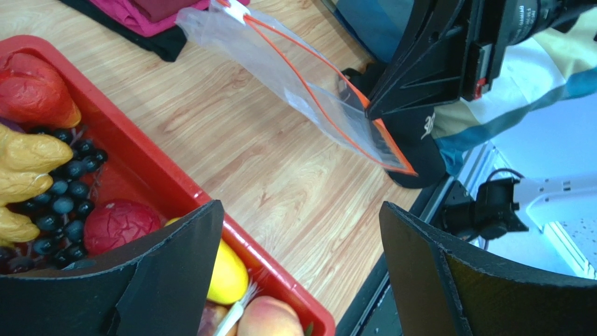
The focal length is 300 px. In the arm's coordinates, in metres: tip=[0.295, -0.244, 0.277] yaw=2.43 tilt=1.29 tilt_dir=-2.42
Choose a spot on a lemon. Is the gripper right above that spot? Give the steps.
Lemon: at (227, 273)
Spot straight below the gripper: (204, 256)
Gap right in the picture ~ 0.015 m
Gap up in the picture ~ -0.021 m
Picture right, in the arm's axes = (cos(yaw), sin(yaw)) = (cos(2.43), sin(2.43)) = (-0.757, 0.653)
Picture up, in the arm's axes = (-sin(yaw), cos(yaw)) = (-0.653, -0.757)
Move = gap right * picture right + gap up * picture up = 0.015 * (-0.757, 0.653) + (-0.021) * (-0.653, -0.757) = (0.002, 0.026) m
Target = tip + move = (0.295, -0.244) + (0.002, 0.026) = (0.297, -0.218) m
Distance to move = sqrt(0.002**2 + 0.026**2) = 0.026 m
Lined up (within 0.02 m)? 0.026 >= 0.02, so no
